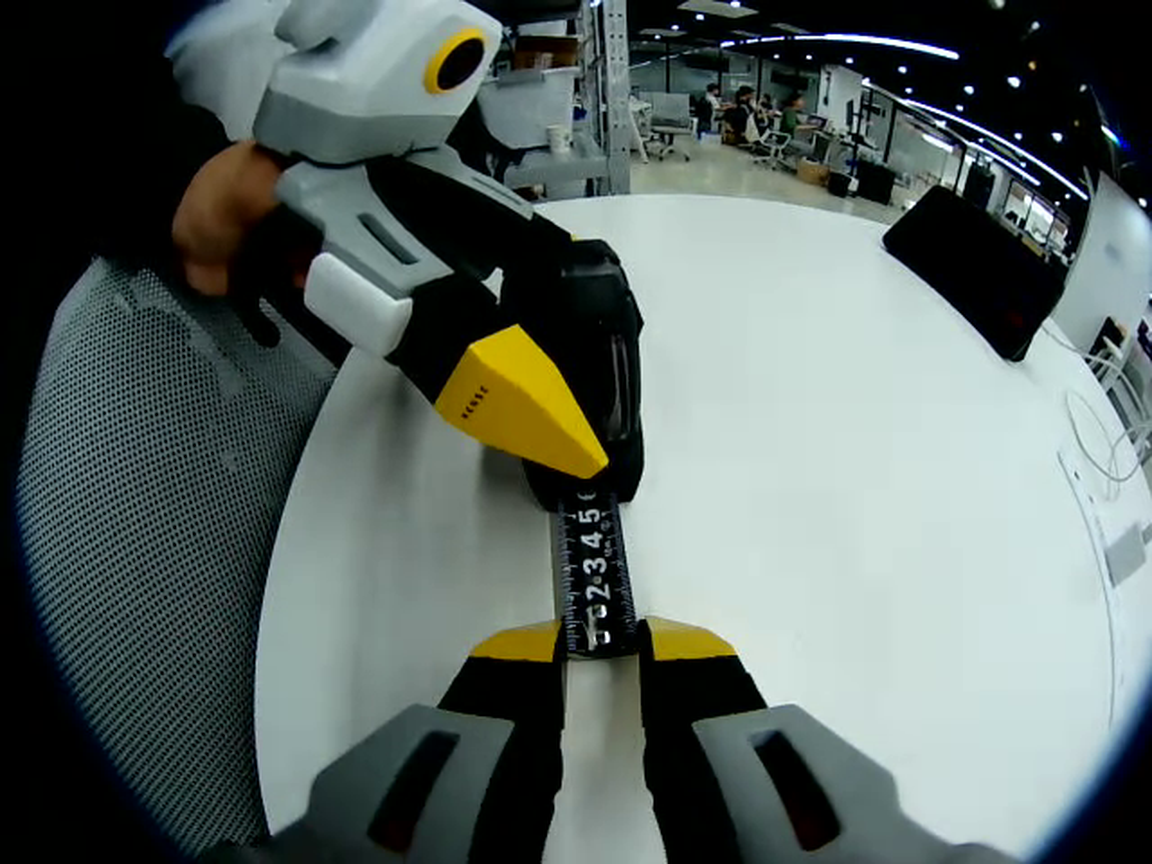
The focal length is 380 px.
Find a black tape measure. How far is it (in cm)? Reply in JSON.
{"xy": [598, 607], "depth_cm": 11.6}
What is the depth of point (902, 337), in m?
0.216
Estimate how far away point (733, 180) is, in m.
2.683
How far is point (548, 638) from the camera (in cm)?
8.9
